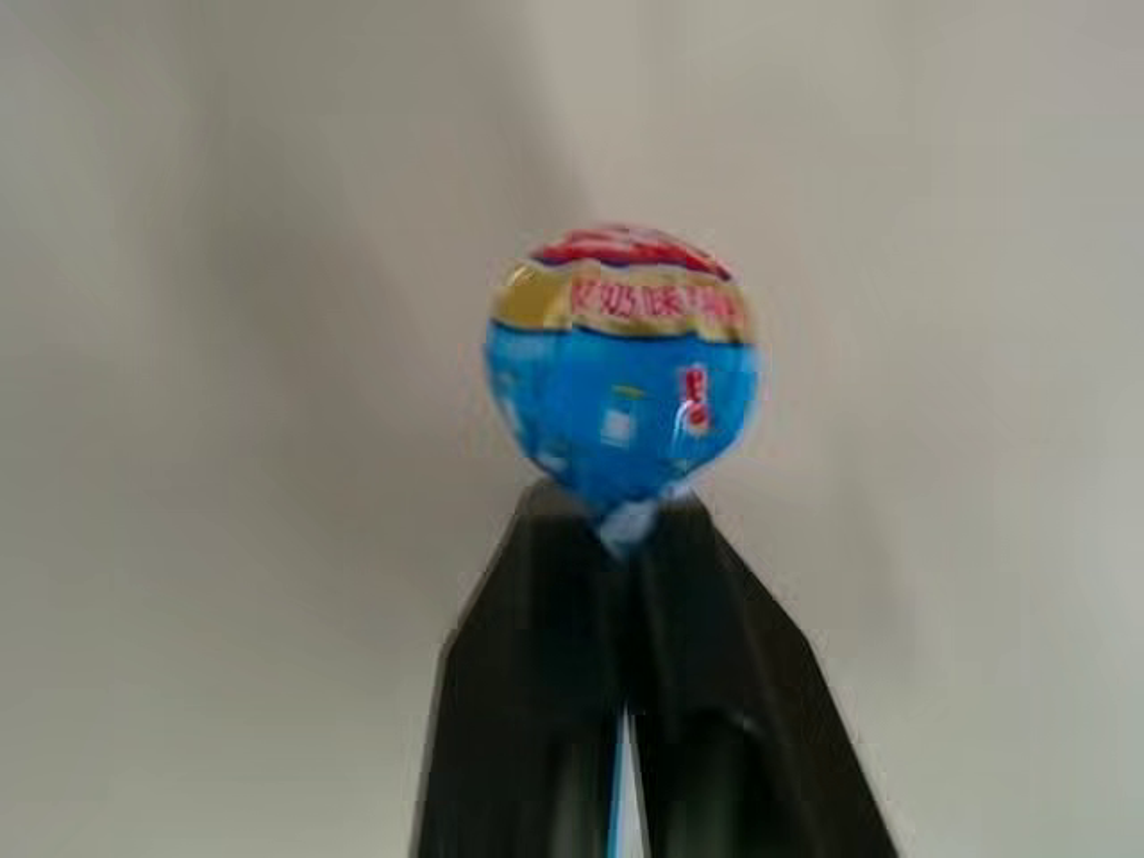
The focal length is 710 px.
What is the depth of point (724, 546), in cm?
7.3
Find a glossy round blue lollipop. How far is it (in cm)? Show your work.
Location: (621, 367)
Edges: (537, 251), (707, 463)
Span in pixels = sqrt((707 - 537)^2 + (463 - 251)^2) = 272 px
True span: about 2.8 cm
Distance from the camera = focal length * true span / span in pixels = 710 * 2.8 / 272 = 7.3 cm
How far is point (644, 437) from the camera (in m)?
0.07
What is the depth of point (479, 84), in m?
0.10
